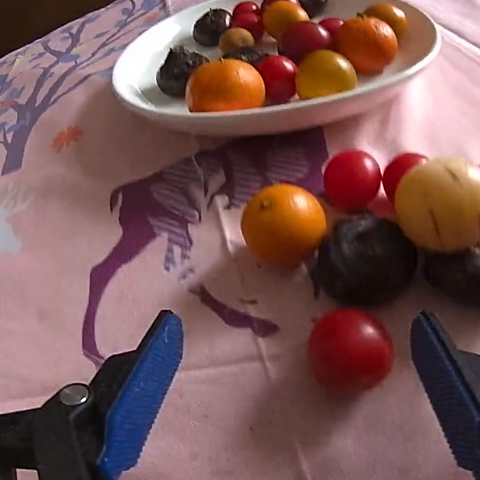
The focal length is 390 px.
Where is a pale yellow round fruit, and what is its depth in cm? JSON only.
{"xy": [445, 202], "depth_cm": 13.3}
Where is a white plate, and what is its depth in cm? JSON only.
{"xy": [136, 69], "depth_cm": 28.4}
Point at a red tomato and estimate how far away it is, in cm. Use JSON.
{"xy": [349, 343], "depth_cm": 12.5}
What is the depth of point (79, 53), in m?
0.423
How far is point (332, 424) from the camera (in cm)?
13.0
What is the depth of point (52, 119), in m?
0.310
